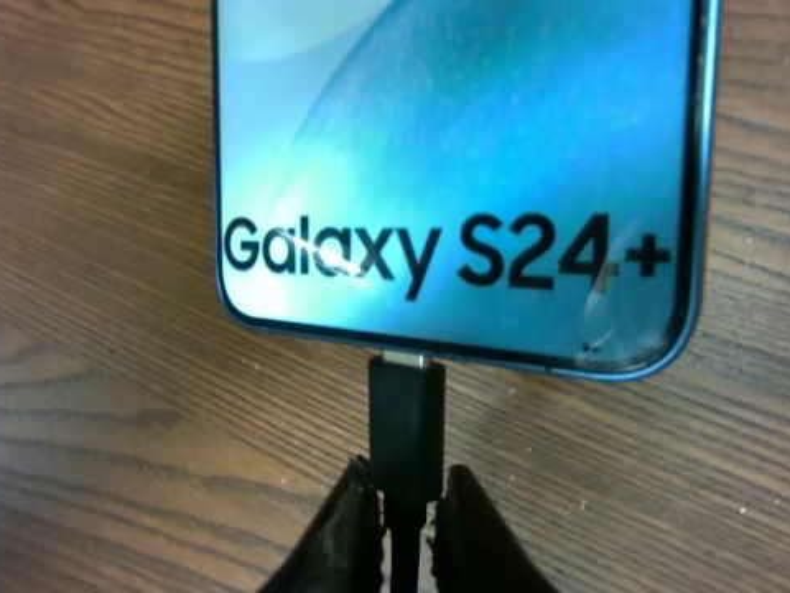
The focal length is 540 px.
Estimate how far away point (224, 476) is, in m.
0.20
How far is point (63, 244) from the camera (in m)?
0.24
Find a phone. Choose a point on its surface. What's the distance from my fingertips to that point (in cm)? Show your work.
Where the fingertips would meet: at (420, 490), depth ≈ 9.5 cm
Phone: at (464, 139), depth ≈ 6.7 cm
Forward = object depth - fingertip depth = 6.7 - 9.5 = -2.8 cm
Right of the fingertips ≈ 0.6 cm
Down from the fingertips ≈ -5.4 cm
Straight-line distance = √(forward² + right² + down²) = √((-2.8)² + 0.6² + (-5.4)²) = 6.1 cm
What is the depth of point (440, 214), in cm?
6.9
